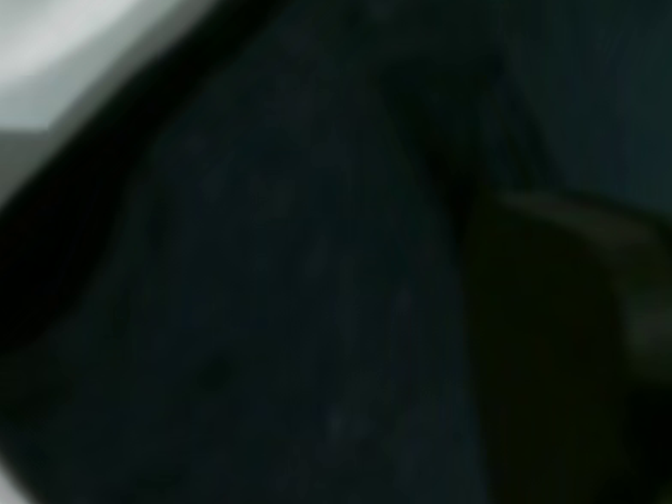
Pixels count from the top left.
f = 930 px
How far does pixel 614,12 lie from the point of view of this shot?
25.7 cm, roughly.
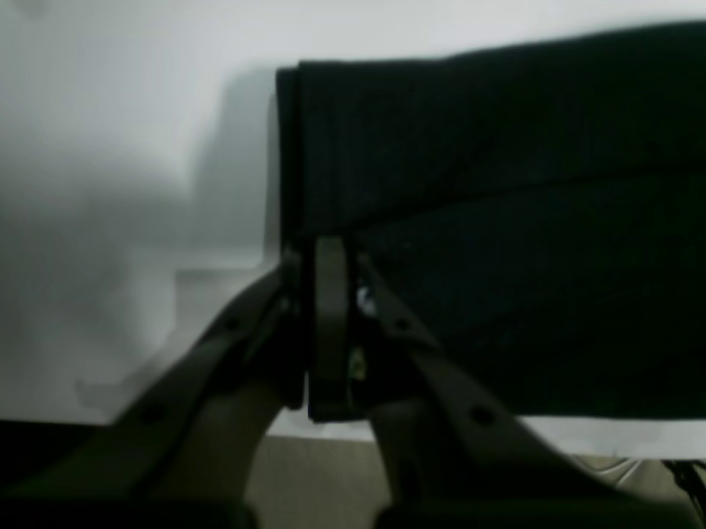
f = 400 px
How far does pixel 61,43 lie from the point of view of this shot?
18.6 cm, roughly.
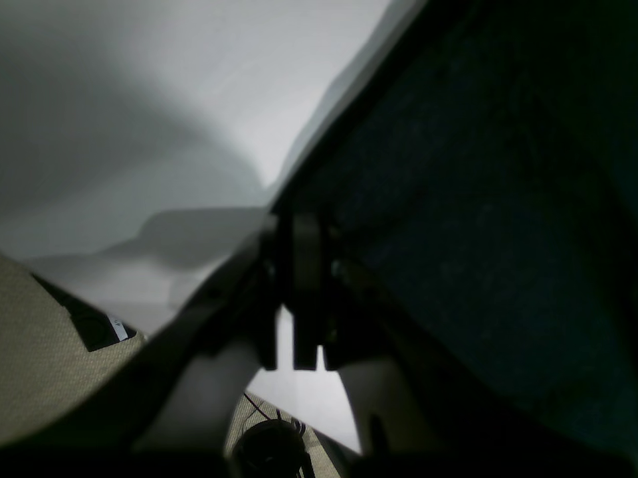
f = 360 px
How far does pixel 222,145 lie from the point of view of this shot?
11.8 cm, roughly.
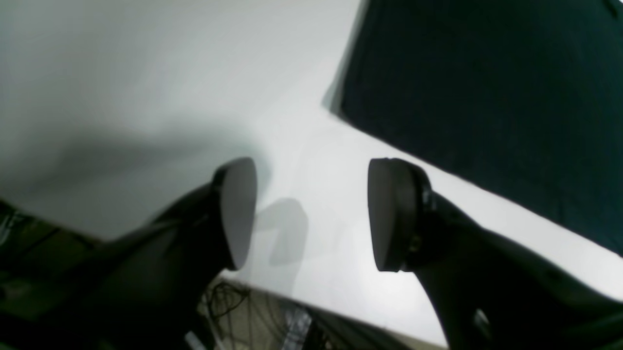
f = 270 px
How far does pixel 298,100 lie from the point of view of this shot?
16.7 cm, roughly.
